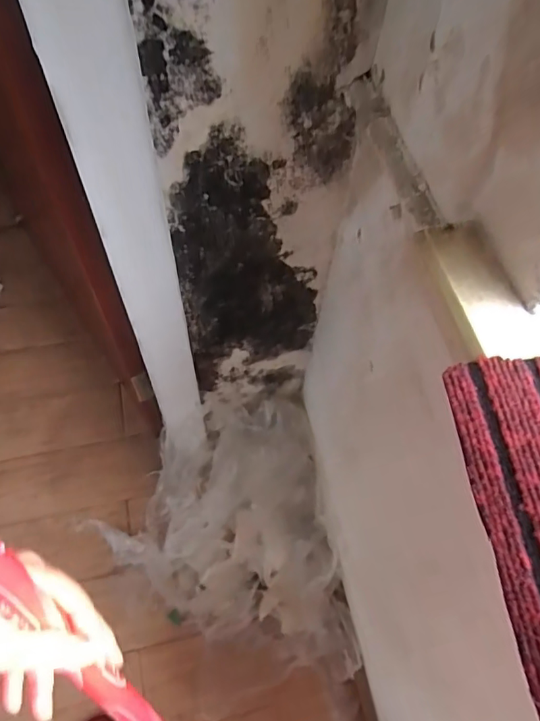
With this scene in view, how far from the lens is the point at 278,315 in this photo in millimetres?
824

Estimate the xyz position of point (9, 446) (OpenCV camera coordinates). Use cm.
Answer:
(-59.5, 19.6, 117.8)

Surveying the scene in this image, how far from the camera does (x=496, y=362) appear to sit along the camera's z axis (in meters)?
0.298

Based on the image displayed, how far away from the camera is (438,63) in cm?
37.4

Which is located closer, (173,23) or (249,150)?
(173,23)

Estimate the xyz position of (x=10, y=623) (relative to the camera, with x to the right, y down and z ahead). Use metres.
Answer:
(-0.146, 0.148, 0.290)

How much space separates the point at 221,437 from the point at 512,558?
87.2 cm

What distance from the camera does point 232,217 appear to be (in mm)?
618

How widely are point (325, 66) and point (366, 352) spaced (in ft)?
1.060

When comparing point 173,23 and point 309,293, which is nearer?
point 173,23

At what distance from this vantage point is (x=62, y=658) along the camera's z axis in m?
0.298

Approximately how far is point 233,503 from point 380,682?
14.98 inches

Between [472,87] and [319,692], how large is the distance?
102.8 cm

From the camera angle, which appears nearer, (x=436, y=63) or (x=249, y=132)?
(x=436, y=63)

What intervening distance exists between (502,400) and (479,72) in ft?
0.721

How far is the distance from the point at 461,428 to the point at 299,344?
63.8cm

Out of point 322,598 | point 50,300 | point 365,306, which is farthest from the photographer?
point 50,300

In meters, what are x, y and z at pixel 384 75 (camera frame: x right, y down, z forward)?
(0.105, -0.259, 0.469)

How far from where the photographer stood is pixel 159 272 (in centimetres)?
65.2

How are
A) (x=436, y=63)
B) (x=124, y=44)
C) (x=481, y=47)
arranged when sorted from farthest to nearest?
(x=124, y=44), (x=436, y=63), (x=481, y=47)

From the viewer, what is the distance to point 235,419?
1079mm

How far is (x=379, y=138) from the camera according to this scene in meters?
0.470

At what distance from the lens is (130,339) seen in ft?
2.730
